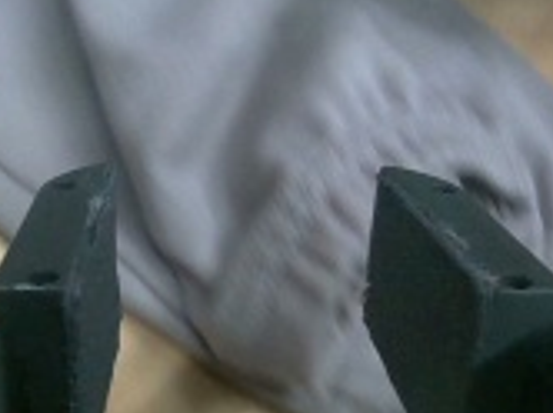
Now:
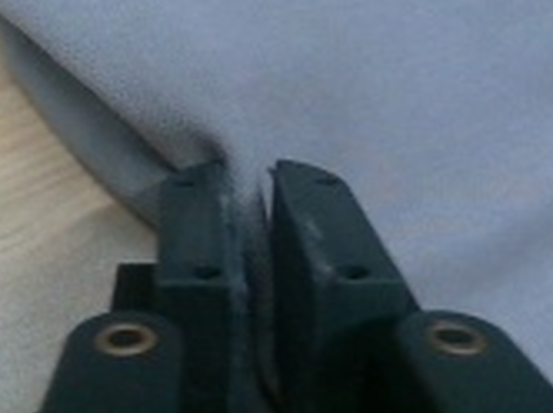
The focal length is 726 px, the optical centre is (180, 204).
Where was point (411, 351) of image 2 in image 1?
on the gripper
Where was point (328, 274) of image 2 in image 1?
on the gripper
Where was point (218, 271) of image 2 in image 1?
on the gripper
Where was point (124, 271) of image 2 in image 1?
on the gripper
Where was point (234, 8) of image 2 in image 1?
out of view
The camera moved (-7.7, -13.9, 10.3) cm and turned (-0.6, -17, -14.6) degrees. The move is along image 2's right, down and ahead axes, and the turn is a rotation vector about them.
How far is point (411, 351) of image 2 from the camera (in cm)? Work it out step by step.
In image 1: it moves with the camera, so can't triangulate
Depth by eye ≈ 6.8 cm
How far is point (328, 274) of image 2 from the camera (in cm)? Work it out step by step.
In image 1: it moves with the camera, so can't triangulate
Depth by eye ≈ 7.5 cm
